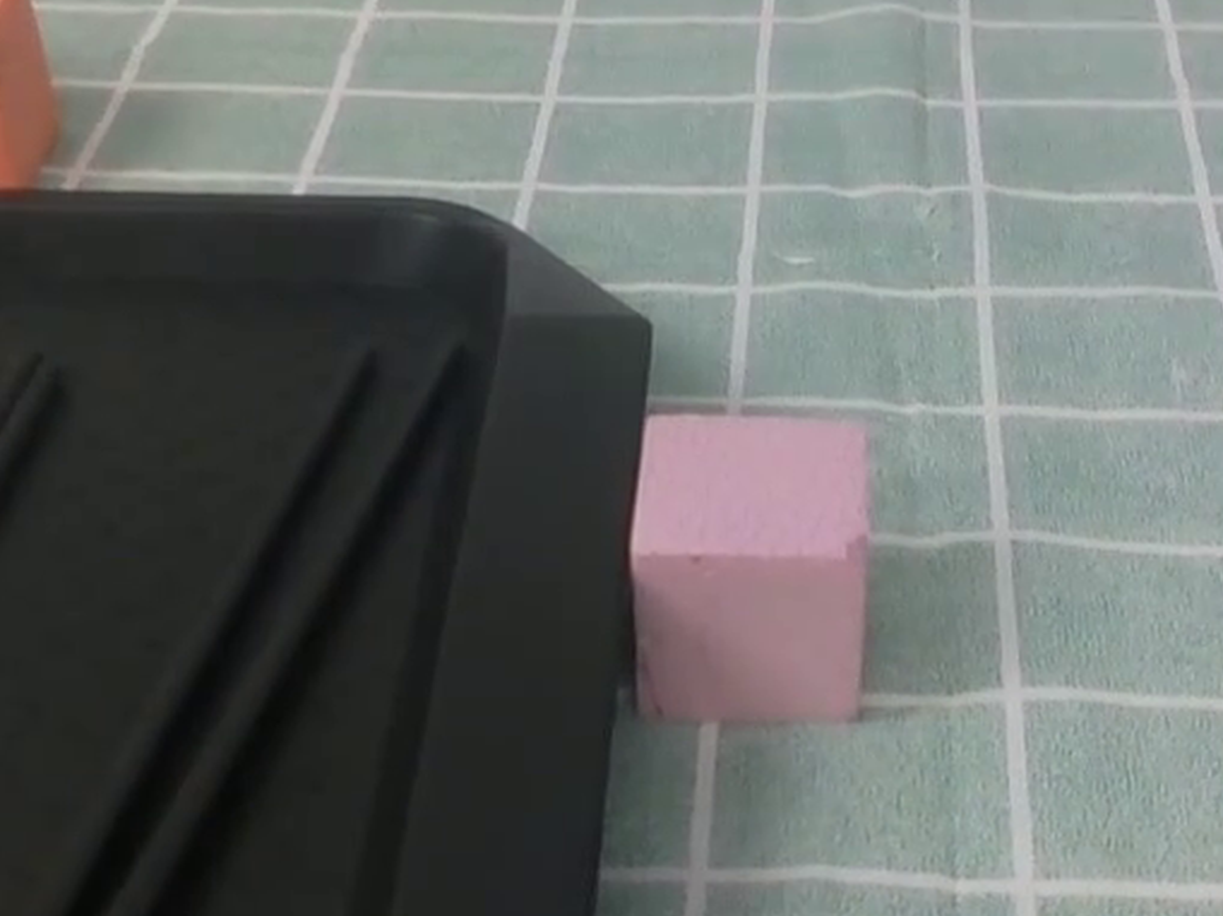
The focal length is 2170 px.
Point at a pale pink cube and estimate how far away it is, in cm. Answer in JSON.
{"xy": [748, 563], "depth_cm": 33.6}
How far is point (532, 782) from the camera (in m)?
0.302
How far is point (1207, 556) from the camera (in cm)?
38.0
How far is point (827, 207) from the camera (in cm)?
47.8
